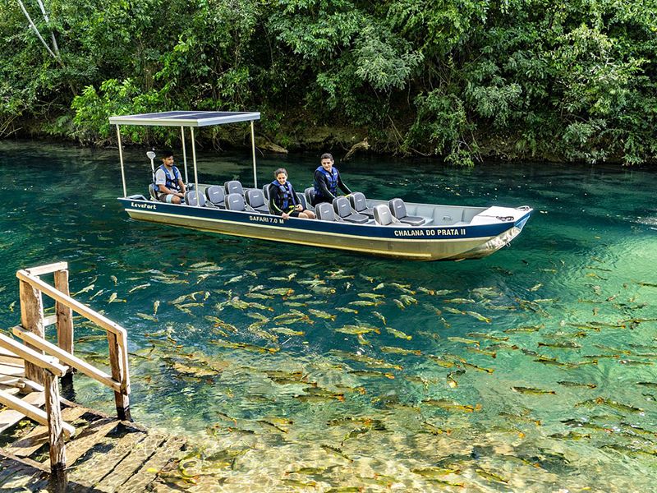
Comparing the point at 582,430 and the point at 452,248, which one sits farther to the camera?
the point at 452,248

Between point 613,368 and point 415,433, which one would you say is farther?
point 613,368

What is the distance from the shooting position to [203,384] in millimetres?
8430

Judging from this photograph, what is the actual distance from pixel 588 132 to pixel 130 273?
691 inches

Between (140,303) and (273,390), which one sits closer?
(273,390)

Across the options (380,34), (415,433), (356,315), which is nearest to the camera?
(415,433)

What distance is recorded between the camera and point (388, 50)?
22719 millimetres

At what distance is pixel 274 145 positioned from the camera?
98.6ft

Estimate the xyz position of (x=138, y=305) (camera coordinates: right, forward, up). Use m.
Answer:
(-3.51, 11.55, -1.08)

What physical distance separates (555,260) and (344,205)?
16.0 ft

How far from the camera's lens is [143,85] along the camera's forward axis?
29.4 m

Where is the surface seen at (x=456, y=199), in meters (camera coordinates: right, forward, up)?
(4.02, 19.67, 1.48)

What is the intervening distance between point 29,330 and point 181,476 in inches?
89.3

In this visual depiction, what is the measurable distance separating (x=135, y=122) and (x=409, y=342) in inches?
389

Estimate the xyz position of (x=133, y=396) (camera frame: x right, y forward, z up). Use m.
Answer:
(-2.52, 8.07, -1.93)

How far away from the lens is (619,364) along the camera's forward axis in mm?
8961

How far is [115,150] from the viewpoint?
103ft

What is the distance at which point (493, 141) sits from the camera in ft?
88.3

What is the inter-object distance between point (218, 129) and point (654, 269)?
22593 mm

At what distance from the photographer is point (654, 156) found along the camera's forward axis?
2467 cm

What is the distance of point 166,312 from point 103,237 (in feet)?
19.8

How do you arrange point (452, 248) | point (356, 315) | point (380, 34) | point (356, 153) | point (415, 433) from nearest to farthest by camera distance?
point (415, 433)
point (356, 315)
point (452, 248)
point (380, 34)
point (356, 153)

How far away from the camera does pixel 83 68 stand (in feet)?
105
